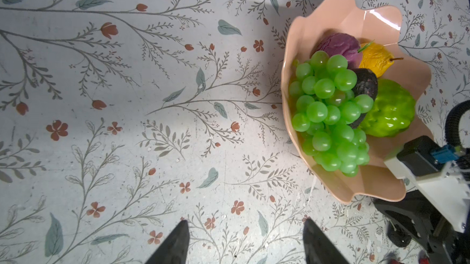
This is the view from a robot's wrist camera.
Question: In the camera's view, would moving the gripper a little to the left bring it sideways nearer to the yellow fruit at pixel (x=376, y=61)?
Answer: No.

Question: If this photo were rotated 180 degrees, would the yellow fruit at pixel (x=376, y=61) end up left of centre?
Answer: Yes.

